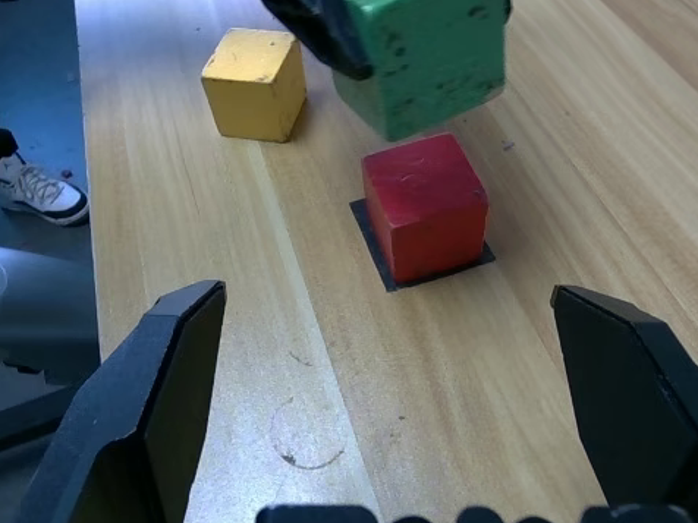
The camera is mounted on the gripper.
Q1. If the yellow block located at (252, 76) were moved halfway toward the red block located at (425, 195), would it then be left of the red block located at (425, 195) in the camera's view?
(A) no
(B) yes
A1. (B)

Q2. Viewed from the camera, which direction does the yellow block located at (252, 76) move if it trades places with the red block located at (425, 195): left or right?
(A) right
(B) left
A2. (A)

